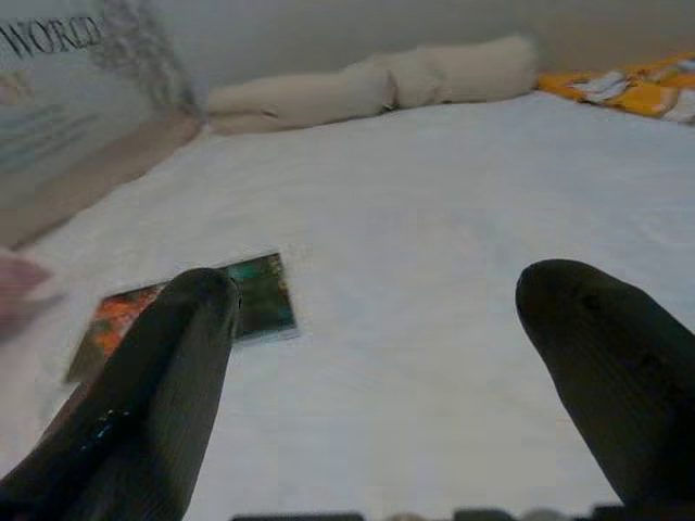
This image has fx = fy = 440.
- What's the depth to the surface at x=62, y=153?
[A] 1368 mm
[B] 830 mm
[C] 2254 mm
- [B]
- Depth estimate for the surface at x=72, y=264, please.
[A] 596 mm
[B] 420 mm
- [A]
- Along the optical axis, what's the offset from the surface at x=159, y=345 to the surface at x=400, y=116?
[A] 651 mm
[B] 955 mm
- [B]
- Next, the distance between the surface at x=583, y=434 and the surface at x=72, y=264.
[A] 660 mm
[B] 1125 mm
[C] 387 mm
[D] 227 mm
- [A]
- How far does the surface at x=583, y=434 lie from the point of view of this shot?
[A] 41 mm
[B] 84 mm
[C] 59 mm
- [B]
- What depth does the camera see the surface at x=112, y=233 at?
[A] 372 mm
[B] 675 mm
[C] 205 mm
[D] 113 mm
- [B]
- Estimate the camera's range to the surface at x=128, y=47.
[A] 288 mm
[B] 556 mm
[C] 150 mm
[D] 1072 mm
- [D]
